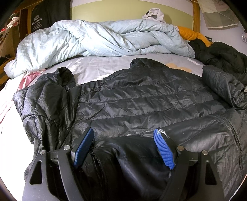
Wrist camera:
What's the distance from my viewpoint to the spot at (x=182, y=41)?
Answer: Roughly 48.2 centimeters
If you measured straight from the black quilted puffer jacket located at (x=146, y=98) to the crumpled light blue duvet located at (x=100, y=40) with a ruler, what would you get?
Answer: Roughly 44.8 centimeters
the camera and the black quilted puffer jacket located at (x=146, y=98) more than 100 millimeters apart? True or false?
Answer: True
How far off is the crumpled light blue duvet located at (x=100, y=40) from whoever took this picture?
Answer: Roughly 42.2 centimeters
